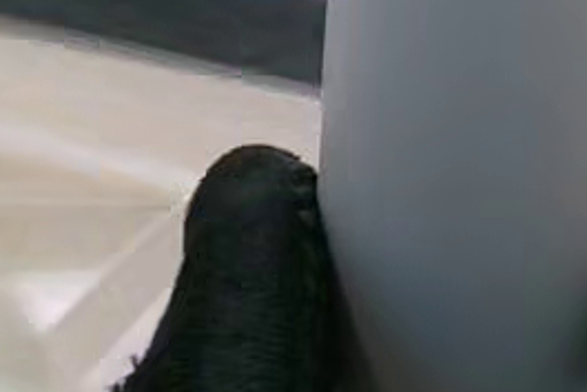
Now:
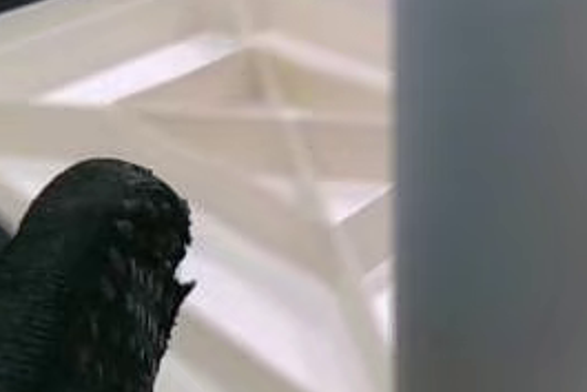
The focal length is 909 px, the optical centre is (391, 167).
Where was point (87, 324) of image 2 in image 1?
on the gripper
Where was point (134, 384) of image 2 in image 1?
on the gripper
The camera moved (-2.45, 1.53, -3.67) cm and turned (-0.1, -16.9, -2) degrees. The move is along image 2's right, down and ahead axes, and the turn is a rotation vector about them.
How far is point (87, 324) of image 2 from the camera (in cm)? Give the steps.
In image 1: it moves with the camera, so can't triangulate
Estimated depth ≈ 7.2 cm
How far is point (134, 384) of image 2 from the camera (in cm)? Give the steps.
In image 1: it moves with the camera, so can't triangulate
Estimated depth ≈ 7.8 cm
